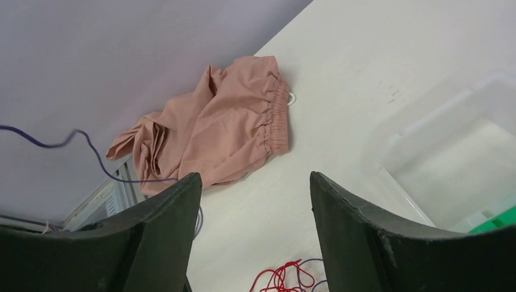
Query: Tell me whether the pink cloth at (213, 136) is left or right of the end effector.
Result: left
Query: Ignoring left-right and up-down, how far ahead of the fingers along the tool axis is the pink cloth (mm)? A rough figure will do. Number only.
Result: 245
